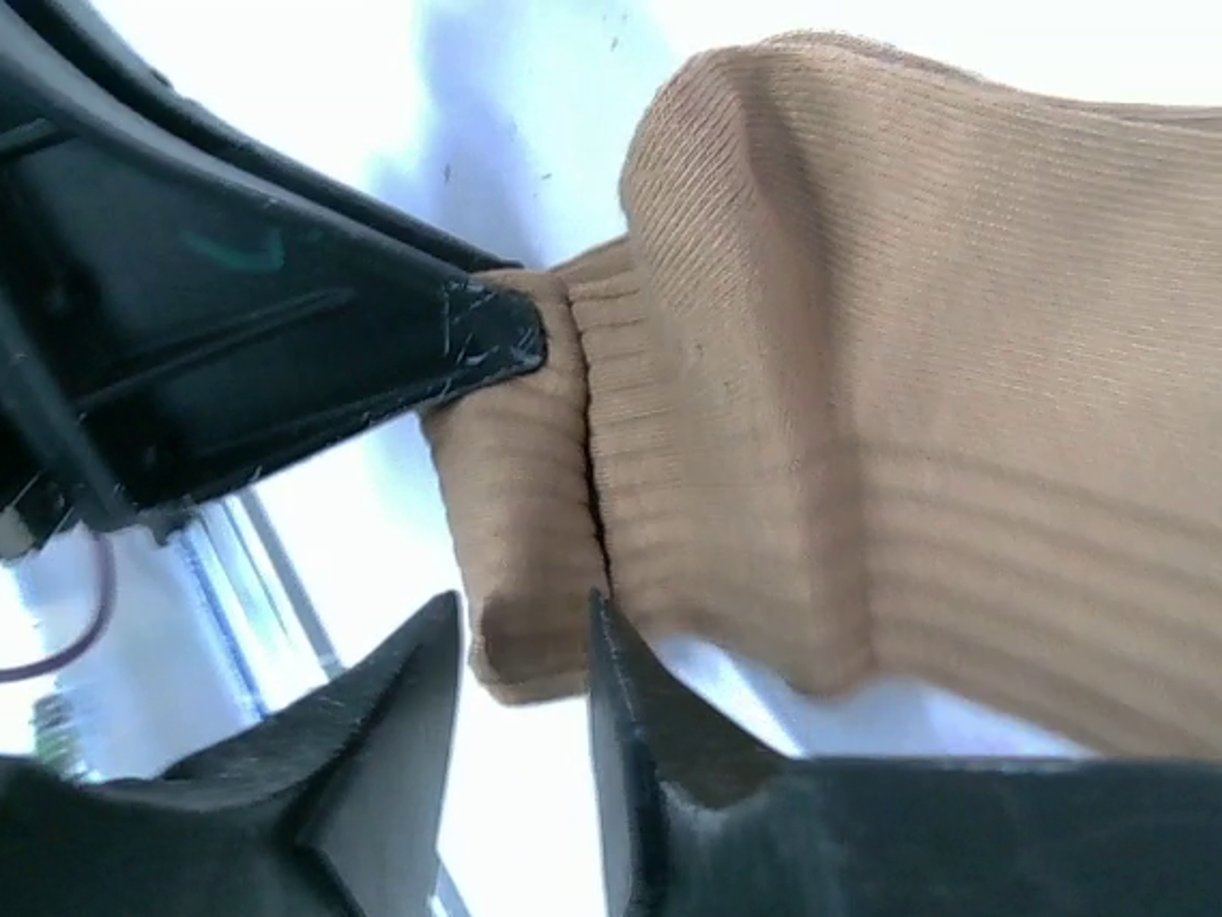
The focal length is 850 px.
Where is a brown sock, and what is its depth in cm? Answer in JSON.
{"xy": [881, 387], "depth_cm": 12.5}
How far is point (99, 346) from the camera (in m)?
0.145
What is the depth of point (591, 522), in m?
0.168
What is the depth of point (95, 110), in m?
0.127
